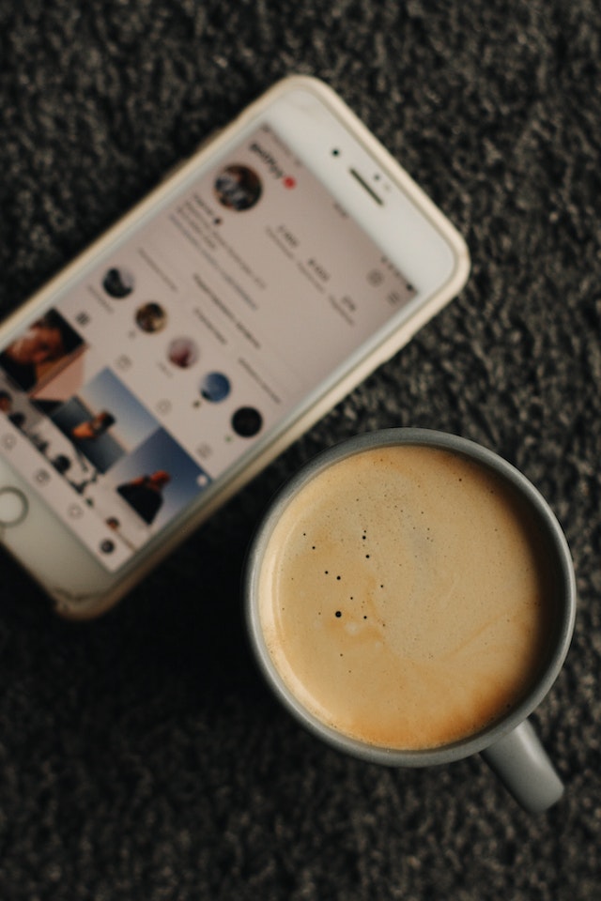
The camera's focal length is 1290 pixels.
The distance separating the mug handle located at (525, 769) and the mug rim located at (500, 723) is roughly 1.2 inches.
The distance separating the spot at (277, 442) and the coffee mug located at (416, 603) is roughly 2.9 inches.
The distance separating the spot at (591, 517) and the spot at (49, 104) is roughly 8.4 inches.
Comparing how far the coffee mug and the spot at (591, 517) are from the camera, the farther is the spot at (591, 517).
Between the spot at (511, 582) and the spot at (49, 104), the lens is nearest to the spot at (511, 582).
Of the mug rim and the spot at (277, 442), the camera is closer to the mug rim.
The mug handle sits 13.6 inches from the camera.
